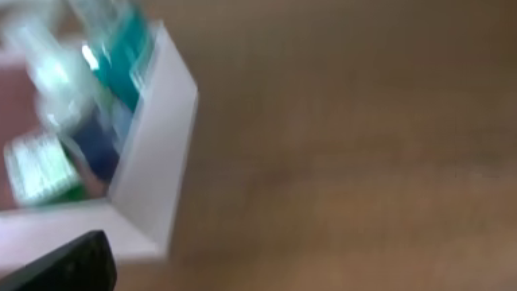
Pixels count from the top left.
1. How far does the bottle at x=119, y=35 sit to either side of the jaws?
Left: 16.8 centimetres.
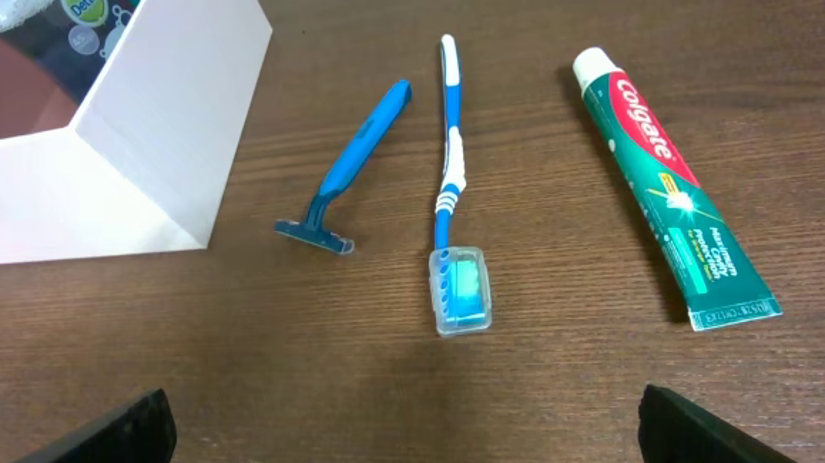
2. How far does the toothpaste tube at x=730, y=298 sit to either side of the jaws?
Right: 12.2 centimetres.
